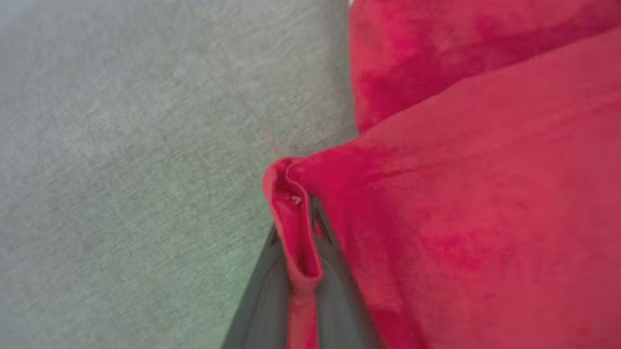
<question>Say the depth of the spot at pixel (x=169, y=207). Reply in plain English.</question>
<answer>Looks like 149 millimeters.</answer>
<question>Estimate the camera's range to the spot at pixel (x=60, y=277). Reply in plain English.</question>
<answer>Looks like 152 millimeters.</answer>
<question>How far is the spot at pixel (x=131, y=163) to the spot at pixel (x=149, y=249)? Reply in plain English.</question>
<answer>51 millimeters or so.</answer>
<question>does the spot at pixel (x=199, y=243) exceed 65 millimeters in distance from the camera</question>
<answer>Yes</answer>
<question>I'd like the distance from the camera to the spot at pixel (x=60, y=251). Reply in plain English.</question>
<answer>Estimated at 151 millimeters.</answer>
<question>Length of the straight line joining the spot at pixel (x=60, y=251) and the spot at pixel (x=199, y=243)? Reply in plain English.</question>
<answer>Around 87 millimeters.</answer>
